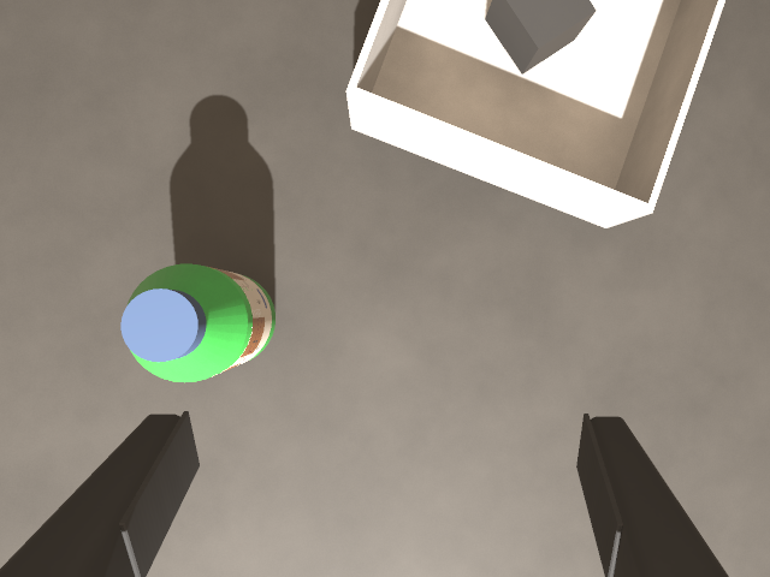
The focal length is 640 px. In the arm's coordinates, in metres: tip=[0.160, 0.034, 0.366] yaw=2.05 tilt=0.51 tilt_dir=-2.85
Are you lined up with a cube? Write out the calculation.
Cube: at (537, 27)
Going straight down, the gripper lands at: (380, 348)
Gap right in the picture ≈ 0.086 m
Gap up in the picture ≈ 0.185 m
Picture right, in the arm's axes = (cos(yaw), sin(yaw)) = (cos(2.05), sin(2.05)) = (-0.461, 0.887)
Picture up, in the arm's axes = (-sin(yaw), cos(yaw)) = (-0.887, -0.461)
Move = gap right × picture right + gap up × picture up = 0.086 × (-0.461, 0.887) + 0.185 × (-0.887, -0.461) = (-0.204, -0.009) m
New position = tip + move = (0.160, 0.034) + (-0.204, -0.009) = (-0.044, 0.025) m
Length of the move = √((-0.204)² + (-0.009)²) = 0.204 m
Lined up (within 0.02 m)? 0.204 ≥ 0.02, so no
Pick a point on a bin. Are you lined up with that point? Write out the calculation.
Bin: at (545, 111)
Going straight down, the gripper lands at: (380, 348)
Gap right in the picture ≈ 0.102 m
Gap up in the picture ≈ 0.150 m
Picture right, in the arm's axes = (cos(yaw), sin(yaw)) = (cos(2.05), sin(2.05)) = (-0.461, 0.887)
Picture up, in the arm's axes = (-sin(yaw), cos(yaw)) = (-0.887, -0.461)
Move = gap right × picture right + gap up × picture up = 0.102 × (-0.461, 0.887) + 0.150 × (-0.887, -0.461) = (-0.180, 0.021) m
New position = tip + move = (0.160, 0.034) + (-0.180, 0.021) = (-0.020, 0.055) m
Length of the move = √((-0.180)² + 0.021²) = 0.181 m
Lined up (within 0.02 m)? 0.181 ≥ 0.02, so no
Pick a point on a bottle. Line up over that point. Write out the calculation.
Bottle: at (196, 321)
Going straight down, the gripper lands at: (380, 348)
Gap right in the picture ≈ -0.076 m
Gap up in the picture ≈ 0.019 m
Picture right, in the arm's axes = (cos(yaw), sin(yaw)) = (cos(2.05), sin(2.05)) = (-0.461, 0.887)
Picture up, in the arm's axes = (-sin(yaw), cos(yaw)) = (-0.887, -0.461)
Move = gap right × picture right + gap up × picture up = -0.076 × (-0.461, 0.887) + 0.019 × (-0.887, -0.461) = (0.018, -0.076) m
New position = tip + move = (0.160, 0.034) + (0.018, -0.076) = (0.178, -0.042) m
Length of the move = √(0.018² + (-0.076)²) = 0.078 m
Lined up before the move (within 0.02 m)? 0.078 ≥ 0.02, so no
